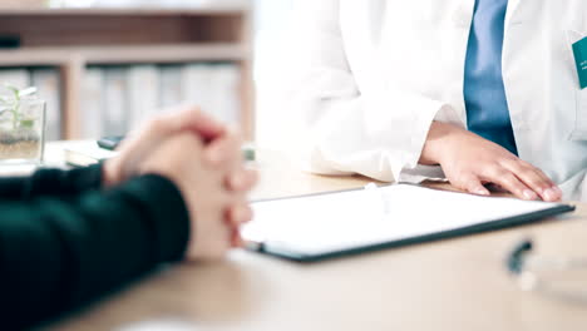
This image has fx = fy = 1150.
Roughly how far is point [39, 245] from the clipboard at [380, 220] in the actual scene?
approx 36cm

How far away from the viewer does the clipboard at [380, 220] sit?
Estimated at 104cm.

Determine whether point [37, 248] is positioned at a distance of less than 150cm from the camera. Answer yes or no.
Yes

